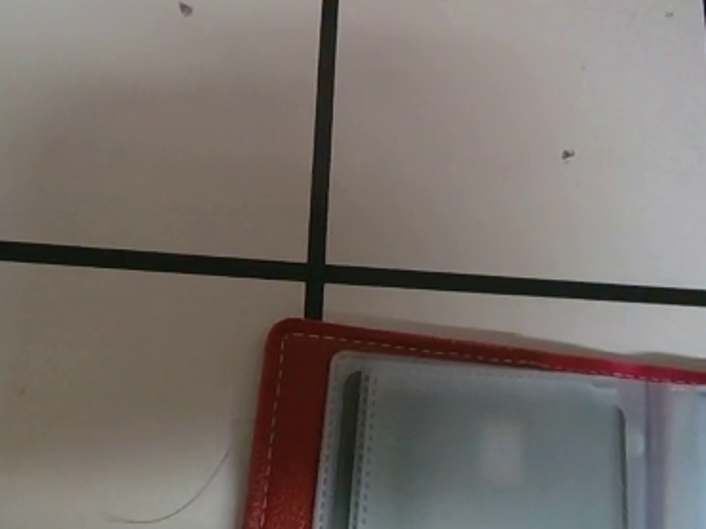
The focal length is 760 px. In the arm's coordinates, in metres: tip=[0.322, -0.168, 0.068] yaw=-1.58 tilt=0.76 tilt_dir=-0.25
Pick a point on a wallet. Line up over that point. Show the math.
Wallet: pixel (440, 476)
Spot straight below the gripper: (280, 411)
Offset right in the picture ≈ 0.032 m
Offset up in the picture ≈ -0.013 m
Picture right, in the arm's axes = (cos(yaw), sin(yaw)) = (cos(-1.58), sin(-1.58)) = (-0.009, -1.000)
Picture up, in the arm's axes = (-sin(yaw), cos(yaw)) = (1.000, -0.009)
Move = offset right · picture right + offset up · picture up = 0.032 · (-0.009, -1.000) + (-0.013) · (1.000, -0.009) = (-0.013, -0.032) m
New position = tip + move = (0.322, -0.168) + (-0.013, -0.032) = (0.309, -0.200) m
Length of the move = √((-0.013)² + (-0.032)²) = 0.035 m
Already lined up (within 0.02 m)? 0.035 ≥ 0.02, so no
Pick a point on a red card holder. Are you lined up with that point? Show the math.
Red card holder: pixel (299, 347)
Spot straight below the gripper: (280, 411)
Offset right in the picture ≈ 0.004 m
Offset up in the picture ≈ 0.012 m
Picture right, in the arm's axes = (cos(yaw), sin(yaw)) = (cos(-1.58), sin(-1.58)) = (-0.009, -1.000)
Picture up, in the arm's axes = (-sin(yaw), cos(yaw)) = (1.000, -0.009)
Move = offset right · picture right + offset up · picture up = 0.004 · (-0.009, -1.000) + 0.012 · (1.000, -0.009) = (0.012, -0.004) m
New position = tip + move = (0.322, -0.168) + (0.012, -0.004) = (0.334, -0.172) m
Length of the move = √(0.012² + (-0.004)²) = 0.013 m
Lined up (within 0.02 m)? 0.013 < 0.02, so yes
